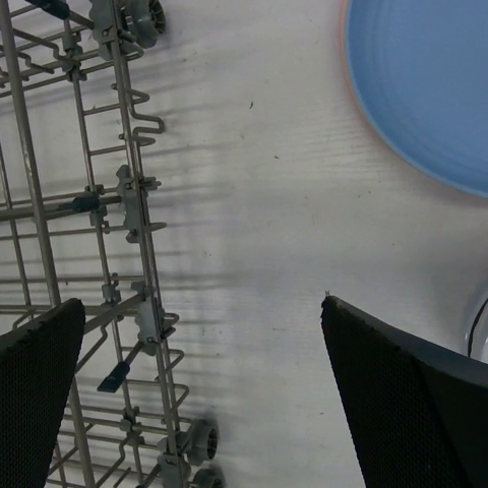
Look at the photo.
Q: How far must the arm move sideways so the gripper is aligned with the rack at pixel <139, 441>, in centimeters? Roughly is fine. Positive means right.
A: -6
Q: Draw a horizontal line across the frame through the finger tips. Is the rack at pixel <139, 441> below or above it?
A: below
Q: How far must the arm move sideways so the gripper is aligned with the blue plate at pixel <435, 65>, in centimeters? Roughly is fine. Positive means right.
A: 13
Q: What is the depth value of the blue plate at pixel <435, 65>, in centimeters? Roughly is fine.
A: 22
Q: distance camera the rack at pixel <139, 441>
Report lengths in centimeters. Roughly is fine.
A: 33
